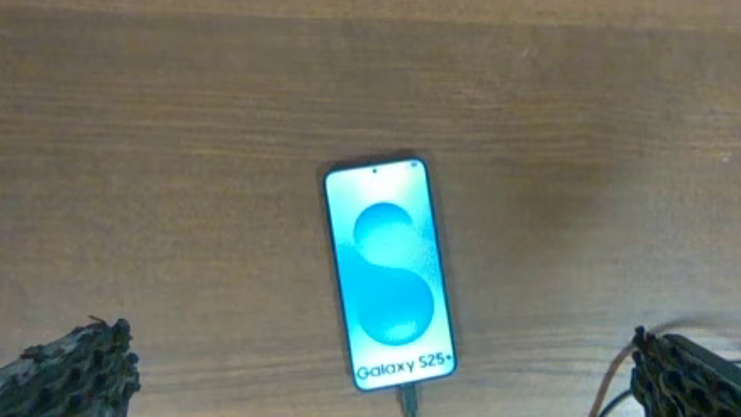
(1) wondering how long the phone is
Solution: 6.2 in
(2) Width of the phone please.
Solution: 2.9 in
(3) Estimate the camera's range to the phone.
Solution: 15.5 in
